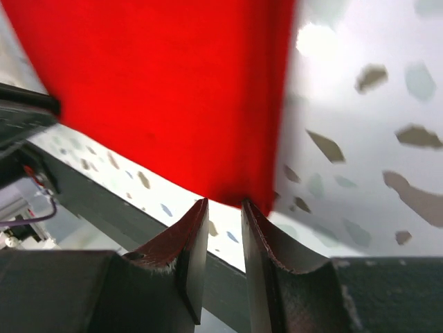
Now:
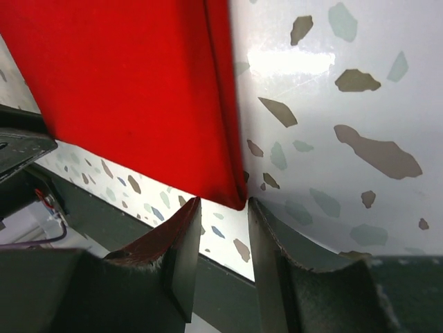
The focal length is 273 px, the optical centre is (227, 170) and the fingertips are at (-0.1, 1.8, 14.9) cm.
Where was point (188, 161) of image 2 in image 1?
[216, 175]
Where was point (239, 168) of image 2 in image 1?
[270, 188]
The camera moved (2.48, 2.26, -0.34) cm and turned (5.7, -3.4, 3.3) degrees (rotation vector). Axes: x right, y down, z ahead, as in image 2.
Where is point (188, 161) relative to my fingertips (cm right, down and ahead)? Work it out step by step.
Match in image 1: (216, 175)
Lens distortion: small
With the camera's turn undone = (216, 175) rotated by (-5.7, 3.4, -3.3) degrees = (233, 202)
Shift in x = 233 − 188 = 45 px
Pixels from centre = 233 − 227 = 6 px
Depth = (focal length × move right − pixels from centre × move ahead) ÷ shift = (273 × 2.48 − 6 × (-0.34)) ÷ 45 = (677.04 − (-2.04)) ÷ 45 = 679.08 ÷ 45 = 15.1 cm
Right of the camera = (x − centre x) × depth ÷ focal length = (188 − 227) × 15.1 ÷ 273 = -2.2 cm
Down from the camera = (y − centre y) × depth ÷ focal length = (161 − 170) × 15.1 ÷ 273 = -0.5 cm
Offset = (right, down, depth) − fingertips = (-2.2, -0.5, 15.1) − (-0.1, 1.8, 14.9) = (-2.1, -2.3, 0.2) cm
Between the fingers? no
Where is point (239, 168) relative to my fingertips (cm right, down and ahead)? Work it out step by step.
Match in image 1: (270, 188)
Lens distortion: small
With the camera's turn undone = (270, 188) rotated by (-5.7, 3.4, -3.3) degrees = (289, 213)
Shift in x = 289 − 239 = 50 px
Pixels from centre = 289 − 227 = 62 px
Depth = (focal length × move right − pixels from centre × move ahead) ÷ shift = (273 × 2.48 − 62 × (-0.34)) ÷ 50 = (677.04 − (-21.08)) ÷ 50 = 698.12 ÷ 50 = 14.0 cm
Right of the camera = (x − centre x) × depth ÷ focal length = (239 − 227) × 14.0 ÷ 273 = 0.6 cm
Down from the camera = (y − centre y) × depth ÷ focal length = (168 − 170) × 14.0 ÷ 273 = -0.1 cm
Offset = (right, down, depth) − fingertips = (0.6, -0.1, 14.0) − (-0.1, 1.8, 14.9) = (0.7, -1.9, -0.9) cm
Between the fingers? no
